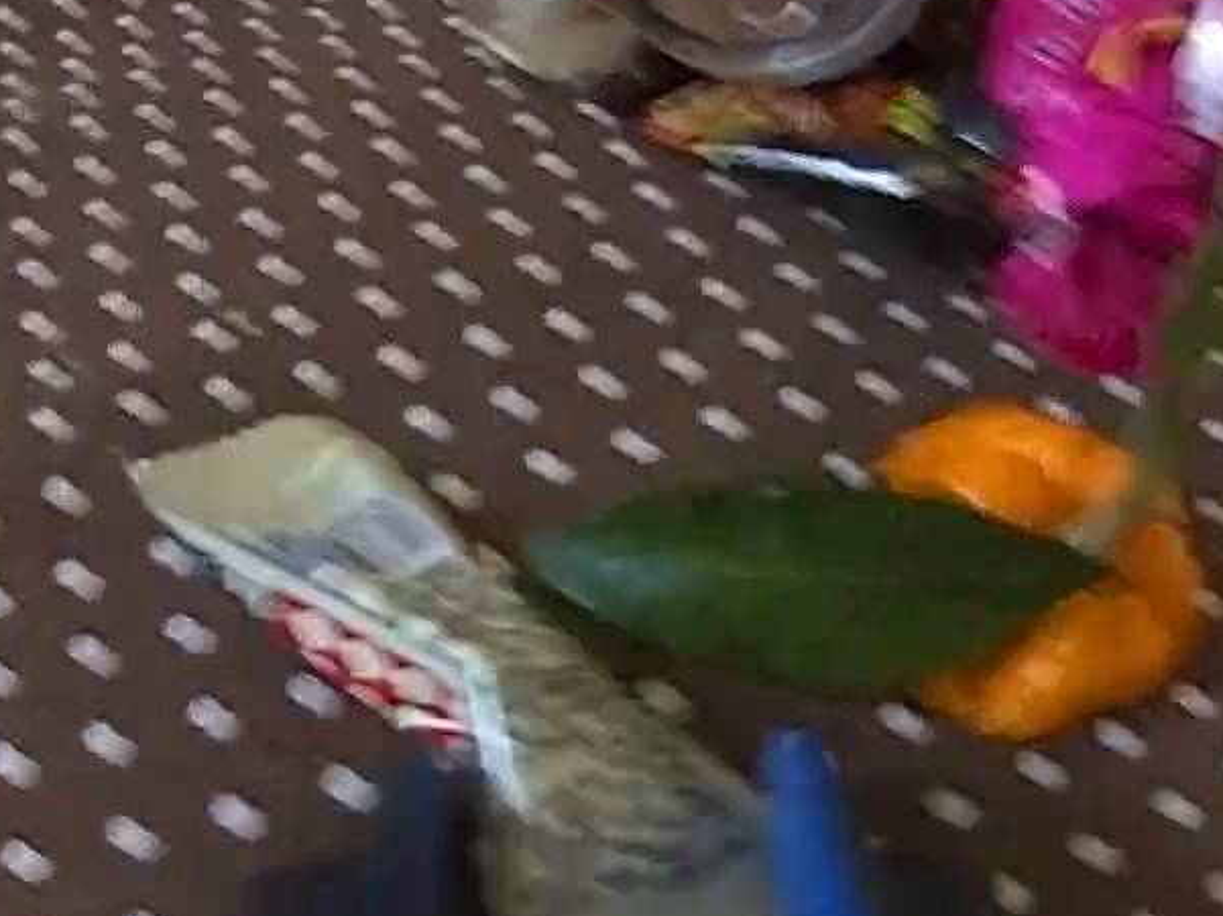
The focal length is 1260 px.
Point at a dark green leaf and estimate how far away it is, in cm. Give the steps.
Position in the image: (859, 593)
Opposite edges: (533, 539), (1032, 619)
Size in the image = sqrt((1032 - 533)^2 + (619 - 539)^2) = 505 px
True size ≈ 5.3 cm
Depth = focal length * true size / size in the image = 1260 * 5.3 / 505 = 13.2 cm
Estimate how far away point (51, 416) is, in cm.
15.3
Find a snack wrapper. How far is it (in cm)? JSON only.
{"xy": [621, 849], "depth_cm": 11.6}
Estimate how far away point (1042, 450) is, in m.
0.141
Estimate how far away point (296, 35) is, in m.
0.215
